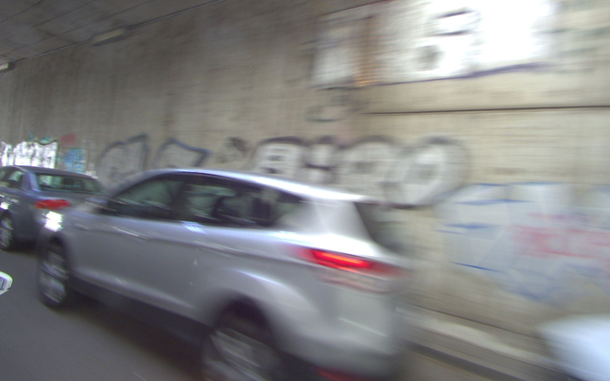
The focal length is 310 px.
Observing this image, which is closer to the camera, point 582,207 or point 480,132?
point 582,207

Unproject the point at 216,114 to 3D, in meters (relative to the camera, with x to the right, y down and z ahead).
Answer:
(-1.75, -1.58, 6.10)

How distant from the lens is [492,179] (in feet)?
12.0

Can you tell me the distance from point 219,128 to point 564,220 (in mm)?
5395

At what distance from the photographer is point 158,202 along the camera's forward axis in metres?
2.84

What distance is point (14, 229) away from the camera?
196 inches

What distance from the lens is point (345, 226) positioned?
2051mm

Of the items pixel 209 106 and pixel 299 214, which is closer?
pixel 299 214

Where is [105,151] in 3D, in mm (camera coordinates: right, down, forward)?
(-5224, -1184, 8148)

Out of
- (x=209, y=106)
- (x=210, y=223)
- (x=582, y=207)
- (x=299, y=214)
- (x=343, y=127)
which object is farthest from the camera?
(x=209, y=106)

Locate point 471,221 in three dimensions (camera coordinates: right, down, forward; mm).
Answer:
(1991, 261, 3773)

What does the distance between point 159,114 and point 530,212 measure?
7078 mm

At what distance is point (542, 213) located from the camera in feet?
11.3

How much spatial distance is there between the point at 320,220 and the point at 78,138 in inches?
379

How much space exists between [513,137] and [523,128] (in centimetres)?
14

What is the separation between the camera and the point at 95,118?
28.0ft

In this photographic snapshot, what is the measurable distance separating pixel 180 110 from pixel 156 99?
0.95 m

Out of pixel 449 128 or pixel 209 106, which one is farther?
pixel 209 106

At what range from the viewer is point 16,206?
516cm

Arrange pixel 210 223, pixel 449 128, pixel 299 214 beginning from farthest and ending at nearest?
1. pixel 449 128
2. pixel 210 223
3. pixel 299 214

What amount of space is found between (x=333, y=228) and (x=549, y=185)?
2.81 meters

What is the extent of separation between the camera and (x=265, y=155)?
5.42m

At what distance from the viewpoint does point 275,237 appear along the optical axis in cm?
389
